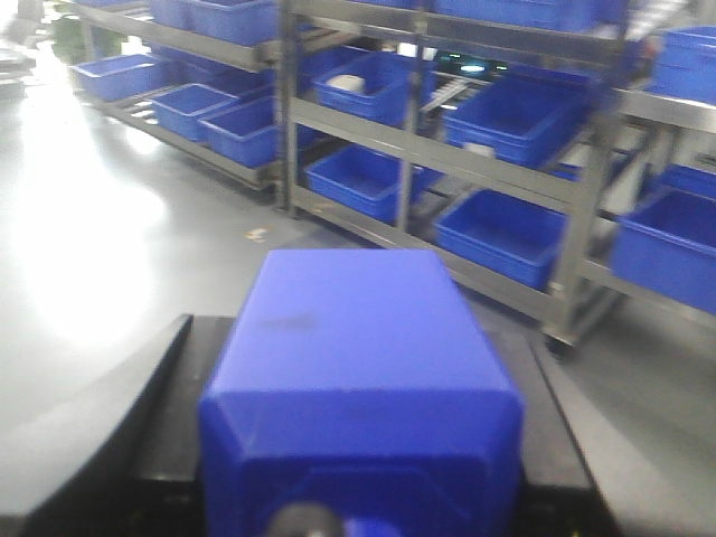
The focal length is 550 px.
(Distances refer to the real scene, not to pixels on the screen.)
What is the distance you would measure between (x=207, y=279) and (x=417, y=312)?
210.3 centimetres

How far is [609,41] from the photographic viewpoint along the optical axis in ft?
4.790

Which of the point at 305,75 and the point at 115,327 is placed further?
the point at 305,75

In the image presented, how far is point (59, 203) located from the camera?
2638mm

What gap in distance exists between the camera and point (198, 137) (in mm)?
2755

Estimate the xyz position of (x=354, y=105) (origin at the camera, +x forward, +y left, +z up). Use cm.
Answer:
(211.4, -4.1, 52.8)

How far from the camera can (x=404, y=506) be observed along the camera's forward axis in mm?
68

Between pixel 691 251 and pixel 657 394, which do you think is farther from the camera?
pixel 657 394

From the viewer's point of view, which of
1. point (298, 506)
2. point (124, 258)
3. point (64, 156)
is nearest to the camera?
point (298, 506)

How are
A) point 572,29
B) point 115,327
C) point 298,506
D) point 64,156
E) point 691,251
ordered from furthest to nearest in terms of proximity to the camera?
point 64,156 → point 115,327 → point 572,29 → point 691,251 → point 298,506

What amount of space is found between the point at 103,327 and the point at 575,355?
5.135 ft

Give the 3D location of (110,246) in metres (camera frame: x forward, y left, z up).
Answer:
(2.300, 0.971, -0.017)

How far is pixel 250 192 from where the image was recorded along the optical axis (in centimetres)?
284.0

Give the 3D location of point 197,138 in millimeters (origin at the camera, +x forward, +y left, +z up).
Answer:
(2763, 732, 525)

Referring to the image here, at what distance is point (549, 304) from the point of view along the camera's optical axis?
69.16 inches

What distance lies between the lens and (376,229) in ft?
7.316

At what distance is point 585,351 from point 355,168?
1.259 metres

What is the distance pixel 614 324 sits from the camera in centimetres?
197.2

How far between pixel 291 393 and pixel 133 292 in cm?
209.8

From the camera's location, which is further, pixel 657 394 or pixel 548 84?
pixel 548 84

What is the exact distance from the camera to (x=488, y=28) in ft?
5.513

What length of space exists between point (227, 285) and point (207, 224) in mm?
537
